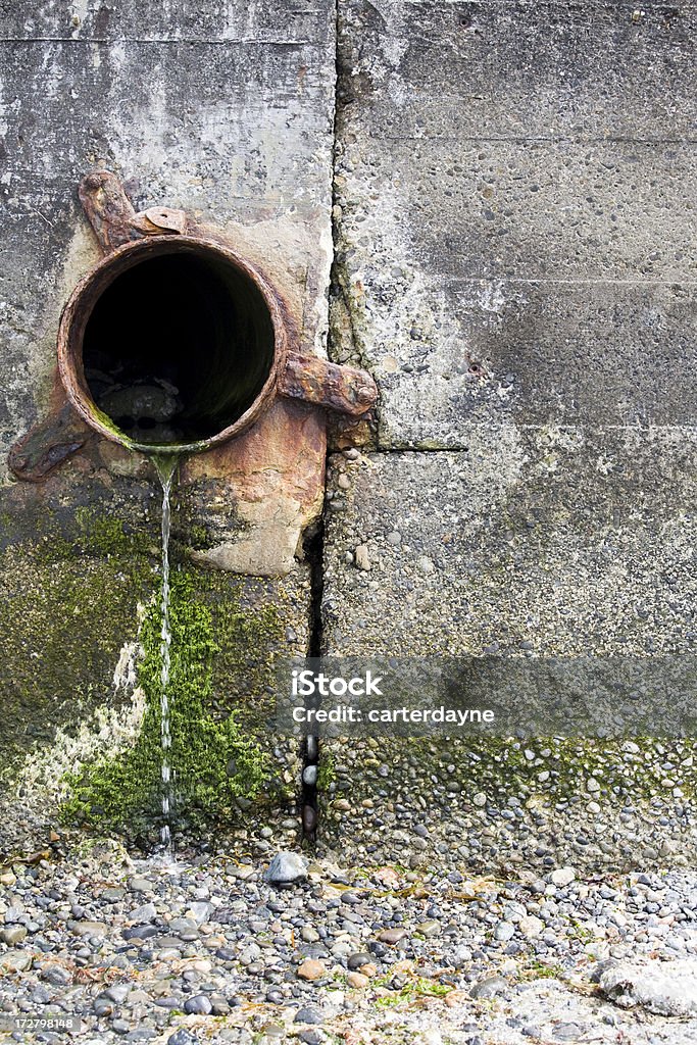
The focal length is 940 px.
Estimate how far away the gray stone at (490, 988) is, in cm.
240.6
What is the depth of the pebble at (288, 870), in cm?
280.5
